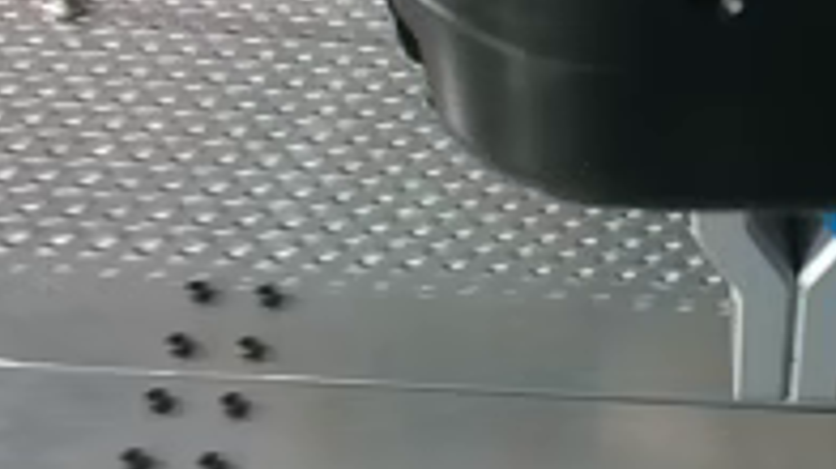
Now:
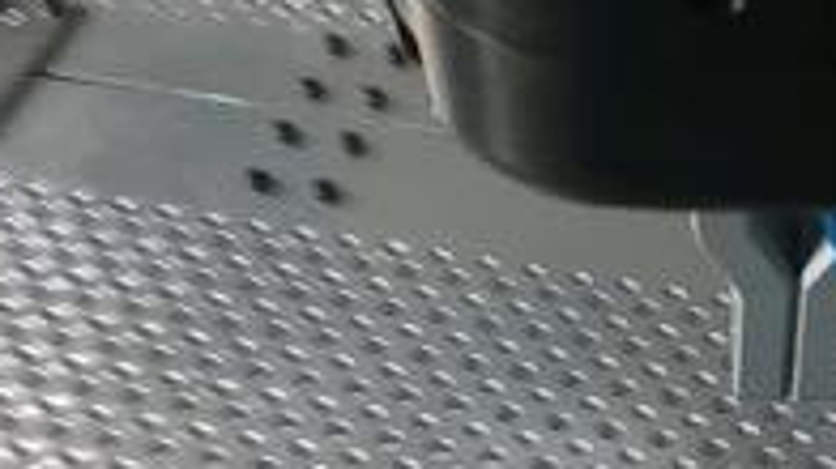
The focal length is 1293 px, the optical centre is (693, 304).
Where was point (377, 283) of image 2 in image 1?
out of view
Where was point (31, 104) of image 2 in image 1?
out of view
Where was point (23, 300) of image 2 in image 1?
out of view
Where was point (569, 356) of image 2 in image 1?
out of view
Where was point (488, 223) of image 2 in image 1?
out of view
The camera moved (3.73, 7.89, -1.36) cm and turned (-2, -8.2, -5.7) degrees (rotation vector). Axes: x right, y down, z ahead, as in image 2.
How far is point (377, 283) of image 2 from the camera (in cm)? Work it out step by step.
In image 1: out of view, so can't triangulate
Estimated depth ≈ 53.0 cm
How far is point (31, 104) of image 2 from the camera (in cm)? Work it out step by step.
In image 1: out of view, so can't triangulate
Estimated depth ≈ 59.1 cm
